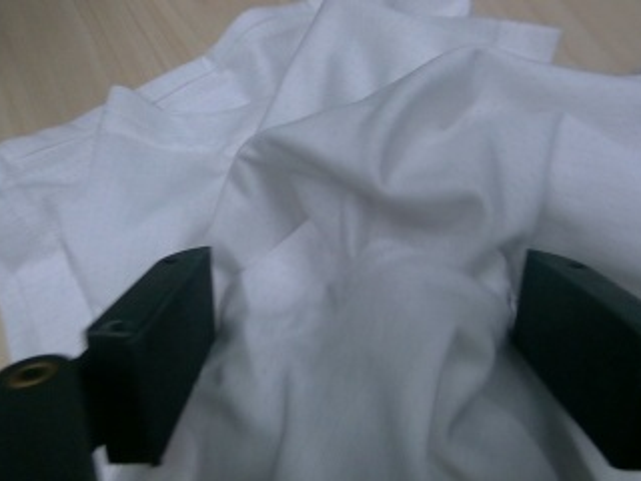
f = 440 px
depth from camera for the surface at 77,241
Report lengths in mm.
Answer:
137
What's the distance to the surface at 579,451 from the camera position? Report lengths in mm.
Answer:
90
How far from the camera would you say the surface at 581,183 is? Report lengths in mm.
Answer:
100
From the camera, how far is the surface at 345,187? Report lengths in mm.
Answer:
106
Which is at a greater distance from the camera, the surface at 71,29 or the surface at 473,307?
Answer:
surface at 71,29
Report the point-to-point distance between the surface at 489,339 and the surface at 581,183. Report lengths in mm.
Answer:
43
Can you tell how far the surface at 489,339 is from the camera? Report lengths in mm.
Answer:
91
